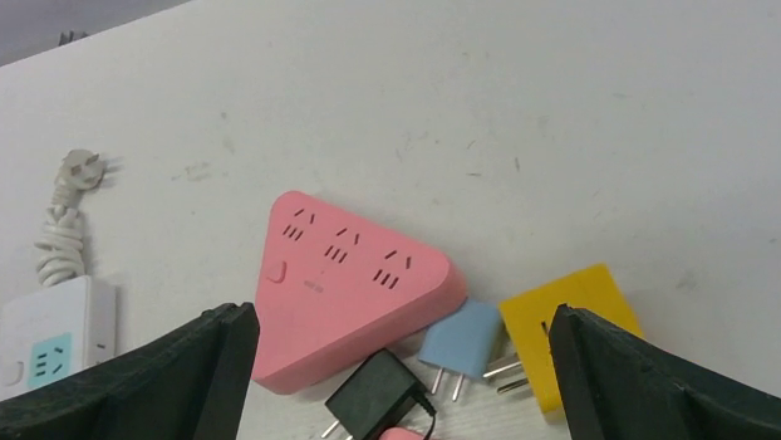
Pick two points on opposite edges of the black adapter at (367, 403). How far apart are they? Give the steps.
Actual span ≈ 3.6 cm
Edges: (349, 378), (386, 428)
Span in the image = √((386 − 349)² + (428 − 378)²) = 62 px
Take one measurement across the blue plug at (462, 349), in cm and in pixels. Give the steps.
Actual span ≈ 3.8 cm
Edges: (427, 333), (488, 361)
Span in the image = √((488 − 427)² + (361 − 333)²) = 67 px
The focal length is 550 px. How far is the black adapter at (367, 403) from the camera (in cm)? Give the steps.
Distance from the camera = focal length × actual span / span in the image = 550 × 3.6 / 62 = 31.9 cm
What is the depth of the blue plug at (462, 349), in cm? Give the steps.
Distance from the camera = focal length × actual span / span in the image = 550 × 3.8 / 67 = 31.2 cm
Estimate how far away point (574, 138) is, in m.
0.374
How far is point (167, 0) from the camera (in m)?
0.560
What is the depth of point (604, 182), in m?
0.356
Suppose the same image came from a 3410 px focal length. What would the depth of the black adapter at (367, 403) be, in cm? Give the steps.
Distance from the camera = focal length × actual span / span in the image = 3410 × 3.6 / 62 = 198.0 cm
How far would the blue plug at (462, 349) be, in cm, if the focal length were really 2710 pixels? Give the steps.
Distance from the camera = focal length × actual span / span in the image = 2710 × 3.8 / 67 = 153.7 cm
